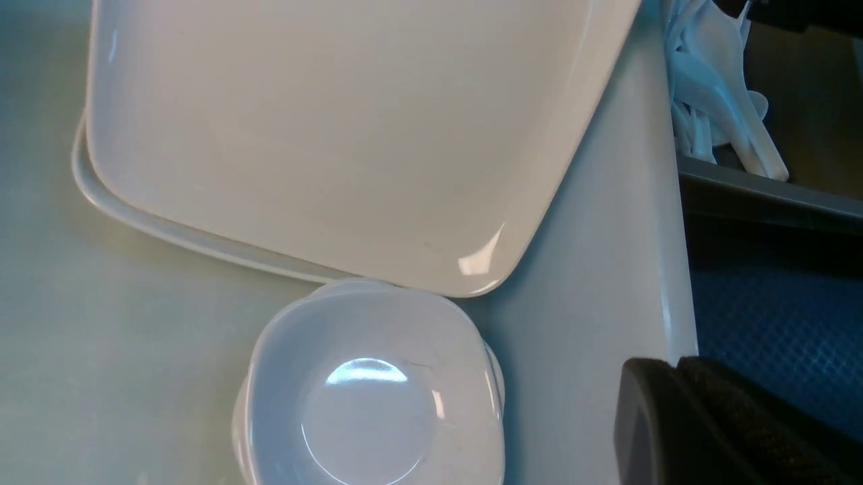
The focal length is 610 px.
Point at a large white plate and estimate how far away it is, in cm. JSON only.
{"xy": [338, 135], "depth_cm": 38.5}
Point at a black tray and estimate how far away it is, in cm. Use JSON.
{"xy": [761, 322], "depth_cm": 45.9}
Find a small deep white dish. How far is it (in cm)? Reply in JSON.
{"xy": [371, 397], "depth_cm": 33.6}
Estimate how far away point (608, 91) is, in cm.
31.9
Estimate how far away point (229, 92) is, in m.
0.37
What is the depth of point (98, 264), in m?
0.33
